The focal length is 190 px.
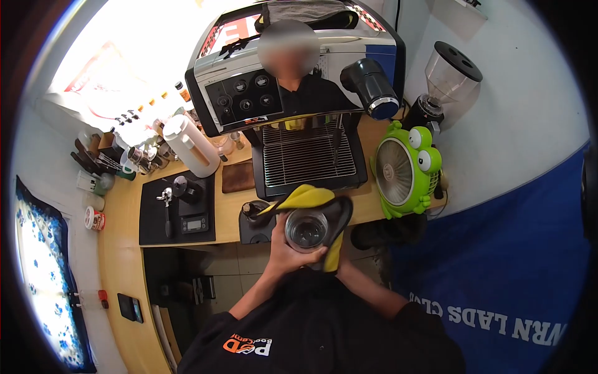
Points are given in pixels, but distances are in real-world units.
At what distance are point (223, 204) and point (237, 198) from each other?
58mm

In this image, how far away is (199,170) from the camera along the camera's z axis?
0.650 m

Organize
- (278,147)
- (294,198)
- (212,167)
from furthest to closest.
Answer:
(212,167)
(278,147)
(294,198)

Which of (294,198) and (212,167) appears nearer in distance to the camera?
(294,198)

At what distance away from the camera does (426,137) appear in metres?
0.361

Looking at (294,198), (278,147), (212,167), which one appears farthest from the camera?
(212,167)

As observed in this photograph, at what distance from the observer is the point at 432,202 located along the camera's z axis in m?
0.615

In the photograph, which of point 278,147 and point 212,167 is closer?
point 278,147

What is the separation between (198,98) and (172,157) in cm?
65.6

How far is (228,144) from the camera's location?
656 millimetres

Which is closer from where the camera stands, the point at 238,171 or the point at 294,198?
the point at 294,198

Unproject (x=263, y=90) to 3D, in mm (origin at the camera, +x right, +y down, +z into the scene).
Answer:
(-51, -131, 213)

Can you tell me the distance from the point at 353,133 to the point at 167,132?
566mm

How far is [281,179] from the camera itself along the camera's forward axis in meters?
0.516

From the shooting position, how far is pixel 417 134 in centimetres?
37.1

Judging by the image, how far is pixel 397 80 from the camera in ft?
0.684

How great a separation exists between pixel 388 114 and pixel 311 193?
0.157 meters

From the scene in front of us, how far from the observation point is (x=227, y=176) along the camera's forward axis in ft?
2.164

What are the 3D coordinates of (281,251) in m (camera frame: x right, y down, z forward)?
(-0.041, 0.106, 0.346)

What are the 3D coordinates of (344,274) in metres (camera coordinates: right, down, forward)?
(0.082, 0.162, 0.357)

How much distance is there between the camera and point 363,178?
502 mm

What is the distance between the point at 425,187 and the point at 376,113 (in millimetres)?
303

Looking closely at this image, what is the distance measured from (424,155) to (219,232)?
0.651 meters
